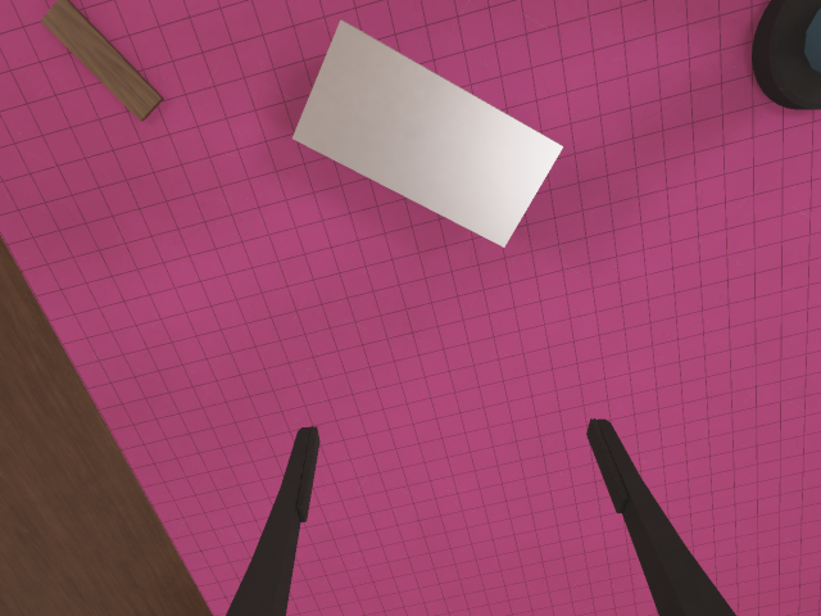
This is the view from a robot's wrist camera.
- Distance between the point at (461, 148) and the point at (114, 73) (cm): 24.0
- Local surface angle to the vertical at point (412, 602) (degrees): 90
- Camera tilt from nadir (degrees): 21
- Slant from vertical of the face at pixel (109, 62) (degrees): 90
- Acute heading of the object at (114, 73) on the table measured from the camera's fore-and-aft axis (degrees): 37
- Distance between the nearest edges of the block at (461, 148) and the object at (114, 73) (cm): 10.3
